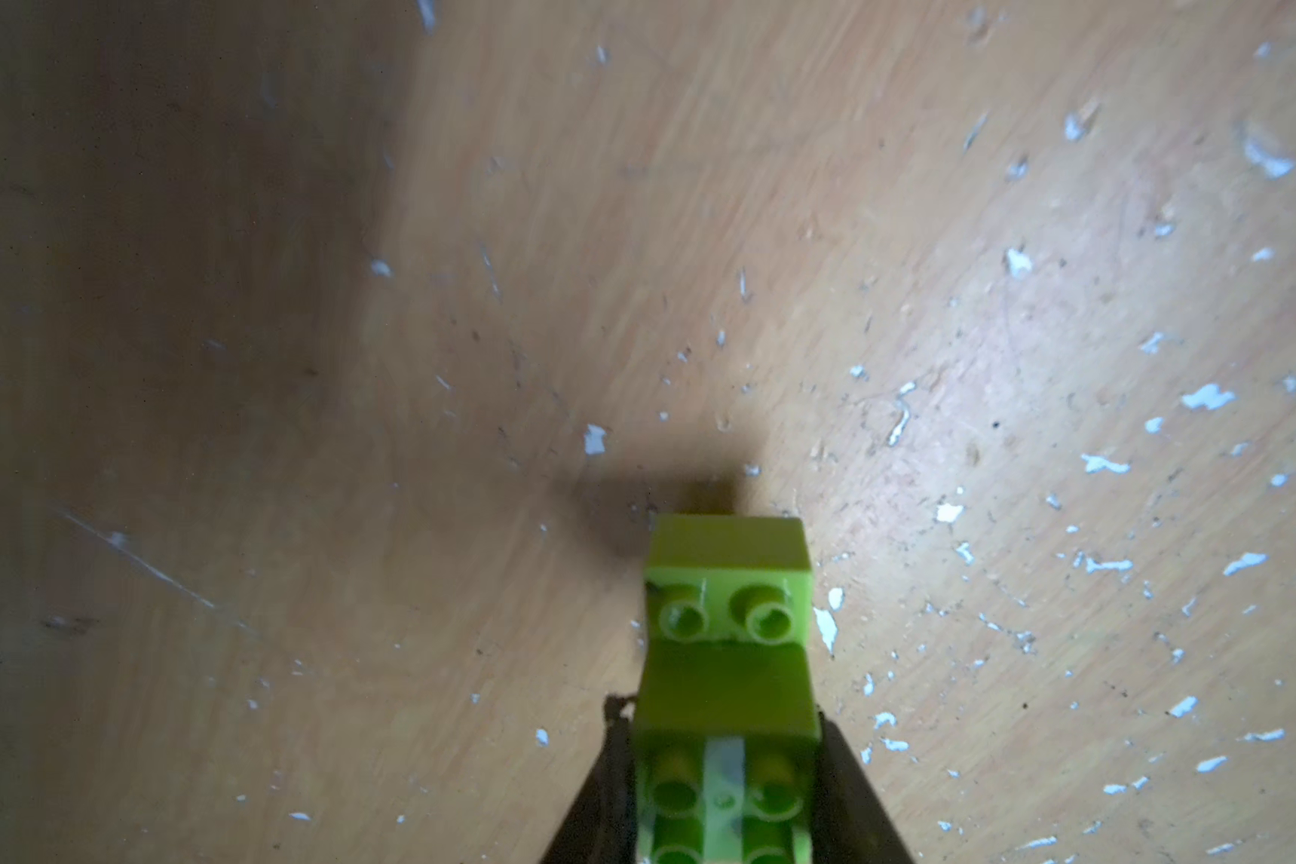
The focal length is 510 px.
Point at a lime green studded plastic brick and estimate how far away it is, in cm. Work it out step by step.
Location: (724, 721)
Opposite edges: (638, 696), (812, 701)
Span in pixels = √((812 - 638)² + (701 - 696)²) = 174 px
Real span ≈ 3.0 cm
Distance from the camera = focal length × real span / span in pixels = 510 × 3.0 / 174 = 8.8 cm
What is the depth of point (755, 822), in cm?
8.7
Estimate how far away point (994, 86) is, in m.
0.092
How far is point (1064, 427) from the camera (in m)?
0.118
